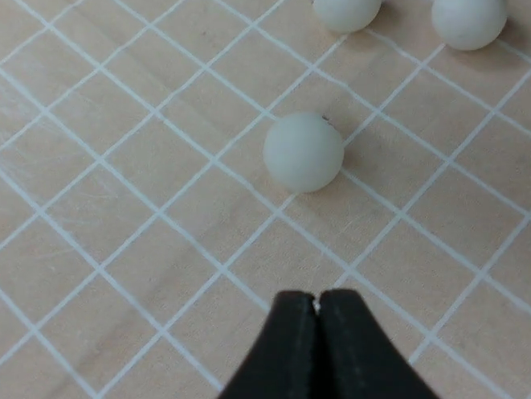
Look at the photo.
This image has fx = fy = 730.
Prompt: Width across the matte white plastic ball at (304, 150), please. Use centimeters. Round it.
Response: 4 centimeters

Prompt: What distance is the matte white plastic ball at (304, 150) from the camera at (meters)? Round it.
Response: 0.35 meters

